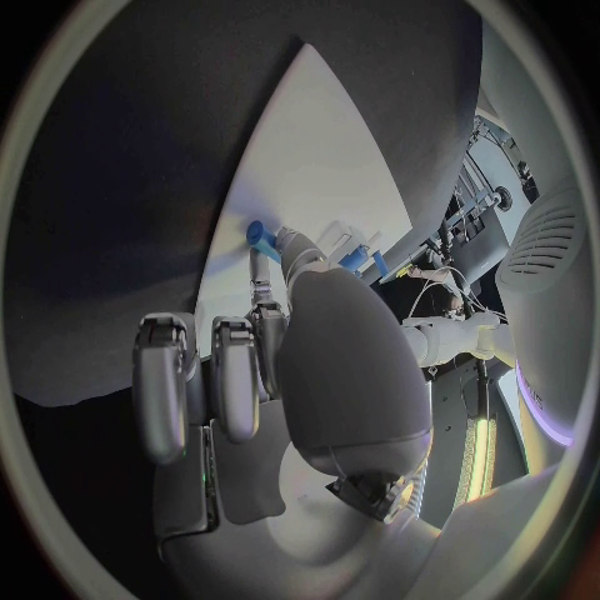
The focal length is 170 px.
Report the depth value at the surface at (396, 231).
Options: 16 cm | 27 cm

27 cm

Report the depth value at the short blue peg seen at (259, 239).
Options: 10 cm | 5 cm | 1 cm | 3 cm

10 cm

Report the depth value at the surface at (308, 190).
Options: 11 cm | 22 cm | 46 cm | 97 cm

11 cm

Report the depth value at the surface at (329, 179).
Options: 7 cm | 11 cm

11 cm

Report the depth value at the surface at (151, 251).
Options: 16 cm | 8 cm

8 cm

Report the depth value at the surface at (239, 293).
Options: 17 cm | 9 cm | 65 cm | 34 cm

17 cm

